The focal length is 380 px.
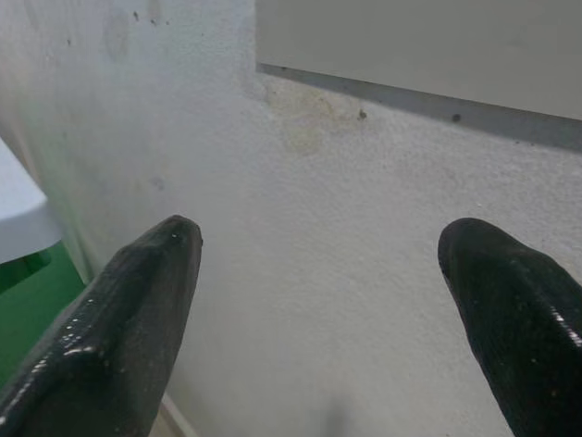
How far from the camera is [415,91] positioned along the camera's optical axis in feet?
0.57

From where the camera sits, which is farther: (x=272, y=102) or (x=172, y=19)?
(x=172, y=19)

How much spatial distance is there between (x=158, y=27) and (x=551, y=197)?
329 millimetres

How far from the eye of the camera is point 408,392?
0.24 meters

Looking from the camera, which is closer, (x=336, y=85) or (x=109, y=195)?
(x=336, y=85)

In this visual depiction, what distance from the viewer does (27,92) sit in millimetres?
830

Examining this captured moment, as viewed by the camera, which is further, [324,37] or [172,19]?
[172,19]

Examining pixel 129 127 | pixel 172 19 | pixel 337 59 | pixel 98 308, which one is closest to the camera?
pixel 98 308

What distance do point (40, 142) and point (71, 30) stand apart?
1.657 feet

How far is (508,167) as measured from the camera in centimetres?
15.4

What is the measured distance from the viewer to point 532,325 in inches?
2.55

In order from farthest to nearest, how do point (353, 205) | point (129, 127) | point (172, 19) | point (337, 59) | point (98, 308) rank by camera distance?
point (129, 127) > point (172, 19) > point (353, 205) > point (337, 59) > point (98, 308)

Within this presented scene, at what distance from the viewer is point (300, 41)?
0.705ft

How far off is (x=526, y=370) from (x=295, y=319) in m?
0.27

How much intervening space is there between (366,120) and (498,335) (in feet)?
0.48

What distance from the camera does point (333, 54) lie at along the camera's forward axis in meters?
0.20

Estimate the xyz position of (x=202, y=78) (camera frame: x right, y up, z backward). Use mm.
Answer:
(-72, 114, -303)

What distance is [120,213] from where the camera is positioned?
0.61 meters

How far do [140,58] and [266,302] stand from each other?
27.4 centimetres

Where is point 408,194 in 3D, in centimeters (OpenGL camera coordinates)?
(6.1, 1.2, -19.5)

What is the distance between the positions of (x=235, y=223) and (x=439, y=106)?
0.22 metres

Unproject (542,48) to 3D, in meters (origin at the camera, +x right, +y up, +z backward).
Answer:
(0.089, 0.060, -0.131)

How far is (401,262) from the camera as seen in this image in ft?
0.70
